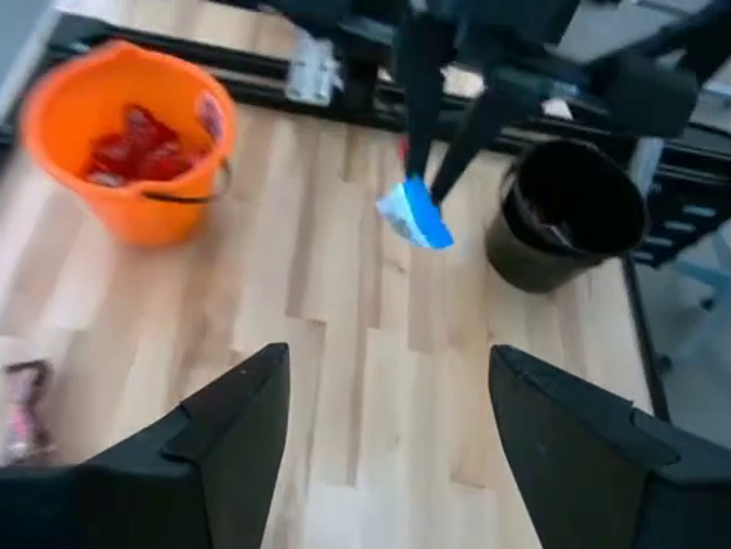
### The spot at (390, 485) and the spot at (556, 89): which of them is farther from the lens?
the spot at (390, 485)

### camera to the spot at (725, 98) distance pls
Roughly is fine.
I'd estimate 230 cm.

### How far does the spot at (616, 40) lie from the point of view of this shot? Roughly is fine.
236 cm or so.

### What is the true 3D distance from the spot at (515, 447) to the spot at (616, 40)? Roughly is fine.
About 278 cm, straight-line.

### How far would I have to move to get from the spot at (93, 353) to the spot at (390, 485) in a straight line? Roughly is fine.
Close to 30 cm.

